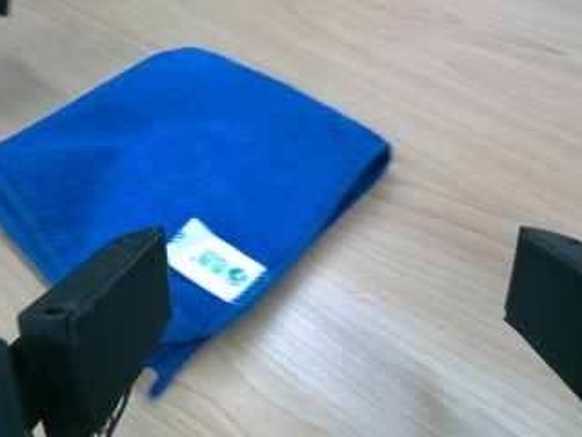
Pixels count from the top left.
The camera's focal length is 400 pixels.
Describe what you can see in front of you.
A folded blue cloth with a small white label lies on a light wood-grain surface. Dark gripper fingers are visible at the left and right edges of the view. Part of another dark object just shows at the top left corner.
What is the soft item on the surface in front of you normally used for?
Wiping, cleaning or drying things
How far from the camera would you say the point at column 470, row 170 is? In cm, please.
19.5 centimeters
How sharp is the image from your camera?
The image is a little soft and grainy, so fine details such as small print are hard to make out.
